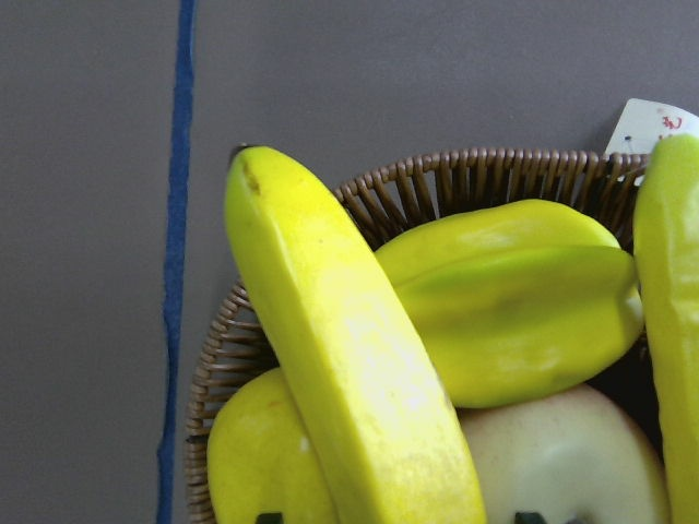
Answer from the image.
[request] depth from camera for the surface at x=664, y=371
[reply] 5.5 inches
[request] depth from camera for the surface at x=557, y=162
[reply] 7.1 inches
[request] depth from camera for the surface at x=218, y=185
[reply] 9.6 inches
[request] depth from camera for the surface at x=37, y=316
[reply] 9.9 inches
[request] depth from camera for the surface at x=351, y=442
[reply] 5.0 inches
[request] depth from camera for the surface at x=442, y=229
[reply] 7.2 inches
